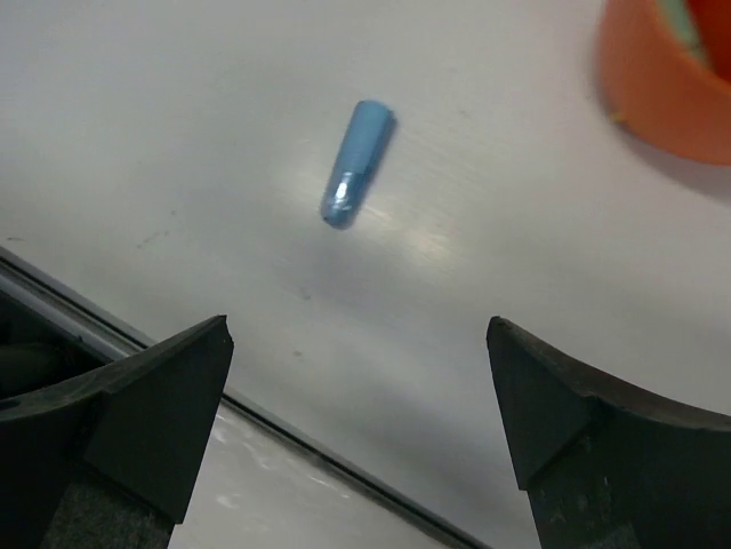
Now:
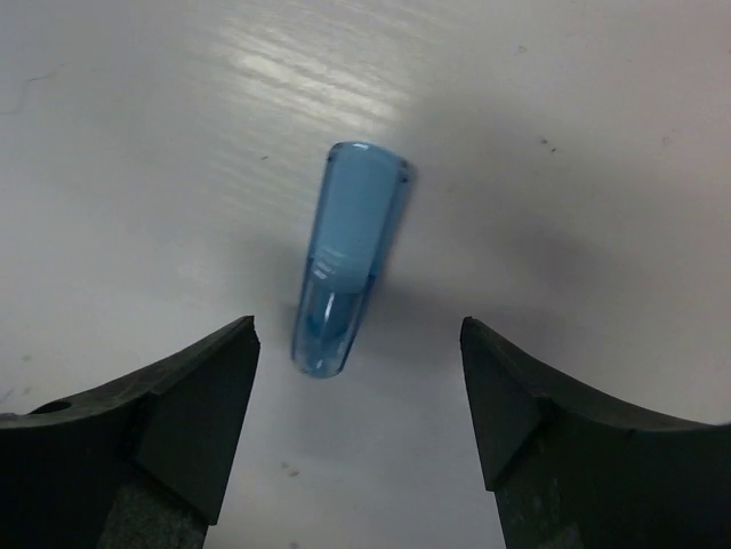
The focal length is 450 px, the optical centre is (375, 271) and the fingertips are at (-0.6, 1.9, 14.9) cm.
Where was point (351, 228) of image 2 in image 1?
[362, 139]
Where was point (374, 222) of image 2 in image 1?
[373, 136]
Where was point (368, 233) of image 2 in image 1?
[370, 142]
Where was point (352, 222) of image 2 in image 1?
[362, 136]
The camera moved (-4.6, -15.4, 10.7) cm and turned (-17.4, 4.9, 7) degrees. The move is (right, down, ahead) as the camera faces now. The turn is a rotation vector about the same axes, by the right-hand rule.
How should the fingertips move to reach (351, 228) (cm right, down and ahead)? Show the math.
Same point in image 1: (362, 139)
Lens distortion: small
Without the rotation = (362, 139) rotated by (17.4, -4.9, -7) degrees = (290, -26)
Shift in y = -26 - 228 = -254 px
Pixels from centre = -26 - 271 = -297 px
Depth = (focal length × move down - pixels from centre × move ahead) / shift = (450 × (-15.4) - (-297) × 10.7) / (-254) = (-6930 - (-3177.9)) / (-254) = -3752.1 / (-254) = 14.8 cm
Right of the camera = (x - centre x) × depth / focal length = (351 - 375) × 14.8 / 450 = -0.8 cm
Down from the camera = (y - centre y) × depth / focal length = (228 - 271) × 14.8 / 450 = -1.4 cm
From the fingertips = (right, down, depth) - fingertips = (-0.8, -1.4, 14.8) - (-0.6, 1.9, 14.9) = (-0.2, -3.3, -0.1) cm
Would closing now pinch that exact spot? no
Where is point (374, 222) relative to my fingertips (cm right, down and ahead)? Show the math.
Same point in image 1: (373, 136)
Lens distortion: small
Without the rotation = (373, 136) rotated by (17.4, -4.9, -7) degrees = (302, -31)
Shift in y = -31 - 222 = -253 px
Pixels from centre = -31 - 271 = -302 px
Depth = (focal length × move down - pixels from centre × move ahead) / shift = (450 × (-15.4) - (-302) × 10.7) / (-253) = (-6930 - (-3231.4)) / (-253) = -3698.6 / (-253) = 14.6 cm
Right of the camera = (x - centre x) × depth / focal length = (374 - 375) × 14.6 / 450 = 0.0 cm
Down from the camera = (y - centre y) × depth / focal length = (222 - 271) × 14.6 / 450 = -1.6 cm
From the fingertips = (right, down, depth) - fingertips = (0.0, -1.6, 14.6) - (-0.6, 1.9, 14.9) = (0.6, -3.5, -0.3) cm
Would closing now pinch that exact spot? no
